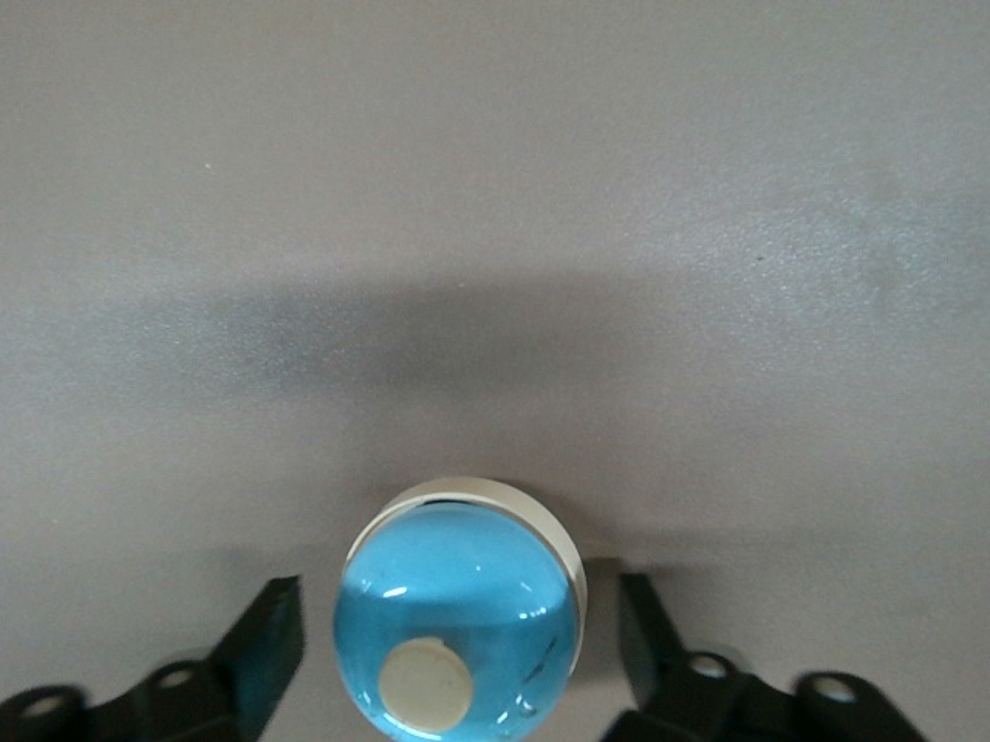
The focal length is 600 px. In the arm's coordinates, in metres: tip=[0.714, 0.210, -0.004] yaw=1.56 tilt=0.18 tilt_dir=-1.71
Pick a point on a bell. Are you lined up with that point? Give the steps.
Bell: at (460, 619)
Going straight down, the gripper lands at: (459, 591)
Error right in the picture ≈ 0.009 m
Error up in the picture ≈ 0.011 m (measured in the arm's xy plane; from this camera angle, the point appears below the landing spot)
Picture right, in the arm's axes = (cos(yaw), sin(yaw)) = (cos(1.56), sin(1.56)) = (0.011, 1.000)
Picture up, in the arm's axes = (-sin(yaw), cos(yaw)) = (-1.000, 0.011)
Move = error right * picture right + error up * picture up = 0.009 * (0.011, 1.000) + 0.011 * (-1.000, 0.011) = (-0.011, 0.009) m
New position = tip + move = (0.714, 0.210) + (-0.011, 0.009) = (0.703, 0.219) m
Distance to move = sqrt((-0.011)^2 + 0.009^2) = 0.014 m
Lined up (within 0.02 m)? 0.014 < 0.02, so yes
